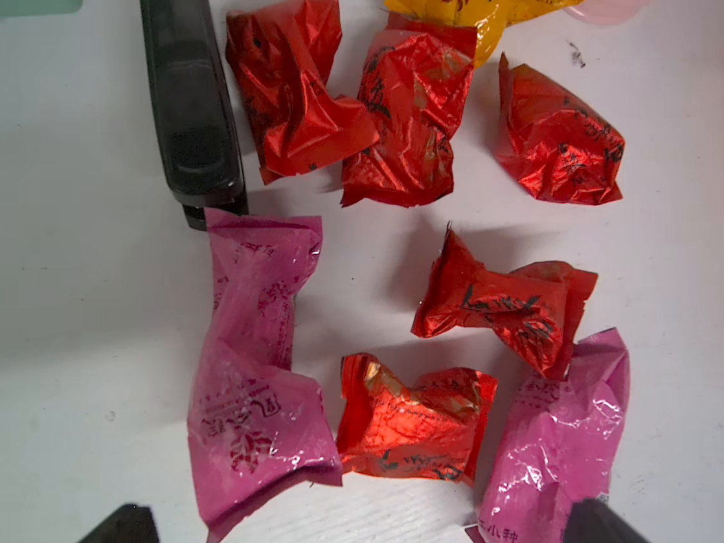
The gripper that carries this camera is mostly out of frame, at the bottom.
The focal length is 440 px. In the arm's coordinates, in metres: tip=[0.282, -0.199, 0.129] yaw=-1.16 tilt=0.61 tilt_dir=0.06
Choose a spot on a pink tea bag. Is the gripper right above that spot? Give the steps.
Pink tea bag: pixel (261, 433)
Going straight down, the gripper lands at: (325, 444)
Error right in the image ≈ -0.023 m
Error up in the image ≈ 0.006 m
Image right, in the arm's axes = (cos(yaw), sin(yaw)) = (cos(-1.16), sin(-1.16)) = (0.399, -0.917)
Image up, in the arm's axes = (-sin(yaw), cos(yaw)) = (0.917, 0.399)
Move = error right × image right + error up × image up = -0.023 × (0.399, -0.917) + 0.006 × (0.917, 0.399) = (-0.004, 0.023) m
Goal = tip + move = (0.282, -0.199) + (-0.004, 0.023) = (0.278, -0.176) m
Distance to move = √((-0.004)² + 0.023²) = 0.023 m
Lined up (within 0.02 m)? 0.023 ≥ 0.02, so no
